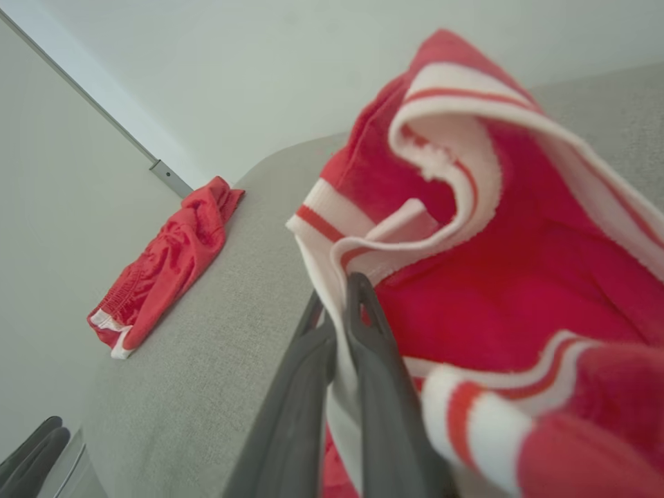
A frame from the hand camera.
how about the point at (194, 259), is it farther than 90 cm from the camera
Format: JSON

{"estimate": false}

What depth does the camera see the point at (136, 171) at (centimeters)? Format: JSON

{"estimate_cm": 101.9}

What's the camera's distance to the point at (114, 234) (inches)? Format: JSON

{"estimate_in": 38.2}

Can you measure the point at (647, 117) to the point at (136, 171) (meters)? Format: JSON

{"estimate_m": 1.121}

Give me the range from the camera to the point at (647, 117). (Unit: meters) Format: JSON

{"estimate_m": 0.192}

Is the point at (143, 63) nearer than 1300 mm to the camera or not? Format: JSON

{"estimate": true}

